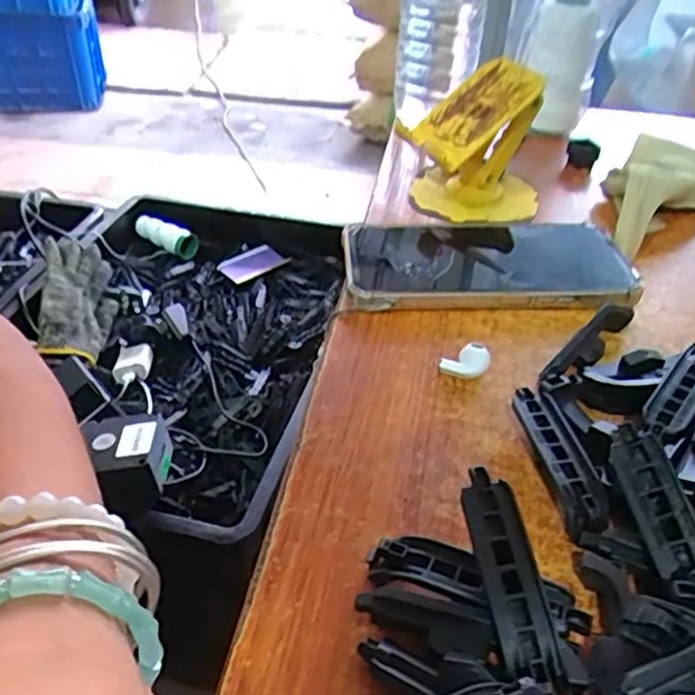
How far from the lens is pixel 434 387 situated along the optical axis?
13.11 inches

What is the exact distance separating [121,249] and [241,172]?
917 millimetres

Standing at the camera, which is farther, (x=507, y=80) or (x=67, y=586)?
(x=507, y=80)

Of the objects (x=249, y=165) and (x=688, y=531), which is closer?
(x=688, y=531)

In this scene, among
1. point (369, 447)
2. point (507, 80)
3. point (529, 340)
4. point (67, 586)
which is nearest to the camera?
point (67, 586)

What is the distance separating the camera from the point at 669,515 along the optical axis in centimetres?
23.9

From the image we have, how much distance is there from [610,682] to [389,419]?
140 mm

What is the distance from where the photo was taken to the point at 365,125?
6.806 feet

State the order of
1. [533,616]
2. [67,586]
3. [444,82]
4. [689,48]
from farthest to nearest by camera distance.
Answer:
[689,48]
[444,82]
[533,616]
[67,586]

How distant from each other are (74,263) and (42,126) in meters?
1.431

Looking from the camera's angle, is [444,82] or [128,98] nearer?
[444,82]

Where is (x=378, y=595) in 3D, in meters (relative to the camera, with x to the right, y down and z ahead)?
(0.010, 0.083, 0.226)

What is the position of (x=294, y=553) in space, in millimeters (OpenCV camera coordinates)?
(-20, 78, 256)

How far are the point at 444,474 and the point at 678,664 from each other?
11.5 cm

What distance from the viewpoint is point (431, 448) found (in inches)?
11.88

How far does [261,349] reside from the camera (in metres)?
0.884

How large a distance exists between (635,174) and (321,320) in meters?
0.528

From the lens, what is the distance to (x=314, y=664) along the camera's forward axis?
0.224 metres

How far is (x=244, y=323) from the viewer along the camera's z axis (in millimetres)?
926

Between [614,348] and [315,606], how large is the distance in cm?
22.1

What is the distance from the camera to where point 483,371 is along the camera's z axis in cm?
33.6

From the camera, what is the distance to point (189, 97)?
2.353 m

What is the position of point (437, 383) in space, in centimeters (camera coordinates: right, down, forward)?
(4.4, 1.8, 33.5)
